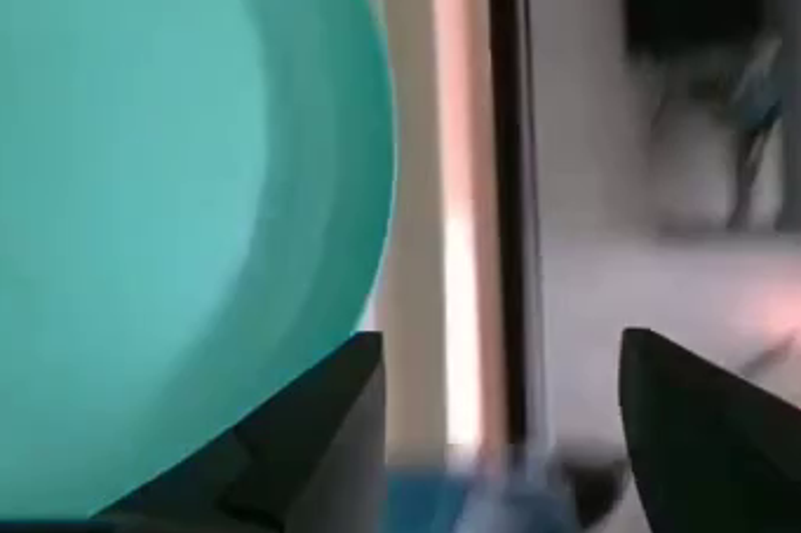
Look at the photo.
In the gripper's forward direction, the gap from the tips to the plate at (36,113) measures twelve centimetres.
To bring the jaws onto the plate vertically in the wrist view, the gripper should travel one centimetre up.
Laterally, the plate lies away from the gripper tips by thirteen centimetres left.
